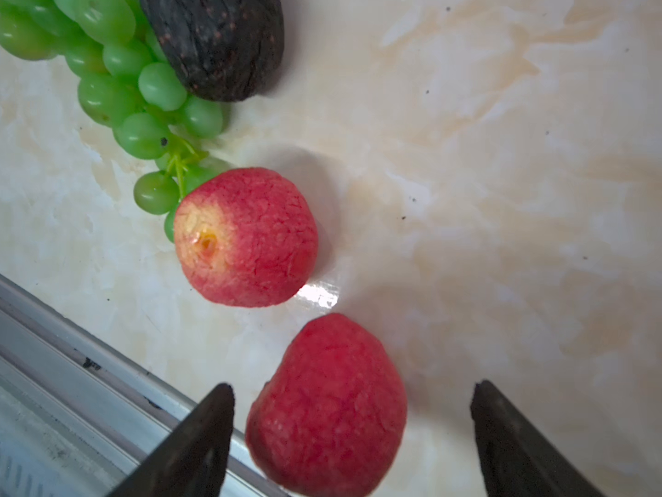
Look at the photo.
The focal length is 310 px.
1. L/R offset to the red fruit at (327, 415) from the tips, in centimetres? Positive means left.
+0.6
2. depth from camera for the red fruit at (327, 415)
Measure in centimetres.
8.8
